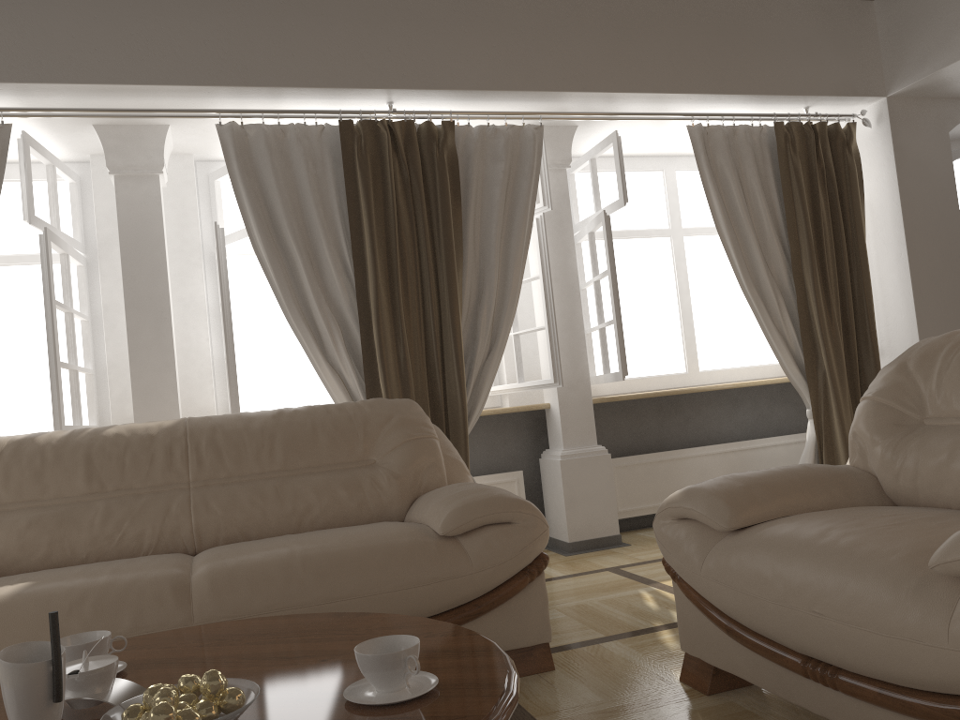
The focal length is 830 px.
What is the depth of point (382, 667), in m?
1.274
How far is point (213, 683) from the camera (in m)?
1.244
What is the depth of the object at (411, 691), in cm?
131.3
